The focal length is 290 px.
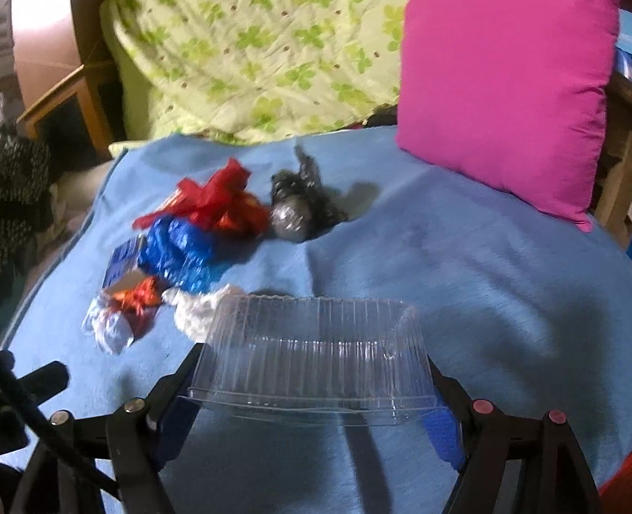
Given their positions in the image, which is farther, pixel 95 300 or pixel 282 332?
pixel 95 300

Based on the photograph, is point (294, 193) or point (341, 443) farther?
point (294, 193)

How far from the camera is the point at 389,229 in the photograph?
31.0 centimetres

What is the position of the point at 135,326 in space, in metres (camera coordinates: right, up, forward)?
(-0.183, -0.070, 0.245)

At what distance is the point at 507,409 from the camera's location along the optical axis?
14.6 cm

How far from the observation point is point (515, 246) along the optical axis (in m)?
0.268

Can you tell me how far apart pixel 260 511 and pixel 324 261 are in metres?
0.220

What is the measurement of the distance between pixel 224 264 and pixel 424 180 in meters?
0.290

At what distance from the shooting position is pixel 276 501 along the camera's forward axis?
0.126 metres

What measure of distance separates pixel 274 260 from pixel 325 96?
69.6cm

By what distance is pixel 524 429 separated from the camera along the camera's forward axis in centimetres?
5.5

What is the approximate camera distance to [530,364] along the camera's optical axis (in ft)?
0.539

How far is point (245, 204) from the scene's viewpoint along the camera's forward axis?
30.4cm

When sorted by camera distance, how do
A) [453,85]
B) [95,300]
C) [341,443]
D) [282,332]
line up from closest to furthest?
[282,332] → [341,443] → [95,300] → [453,85]

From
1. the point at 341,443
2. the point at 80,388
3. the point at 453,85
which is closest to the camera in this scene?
the point at 341,443

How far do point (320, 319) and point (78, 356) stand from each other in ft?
1.001

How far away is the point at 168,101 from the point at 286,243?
0.904 metres

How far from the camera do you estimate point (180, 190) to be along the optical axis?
361 mm

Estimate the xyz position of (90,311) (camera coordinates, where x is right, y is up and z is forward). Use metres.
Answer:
(-0.248, -0.058, 0.241)

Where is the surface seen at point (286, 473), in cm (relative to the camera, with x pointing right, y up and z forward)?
(-1.7, -13.3, 14.0)

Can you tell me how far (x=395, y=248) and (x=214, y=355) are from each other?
9.25 inches

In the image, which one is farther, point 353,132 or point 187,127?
point 187,127

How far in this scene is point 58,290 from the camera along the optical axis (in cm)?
32.7
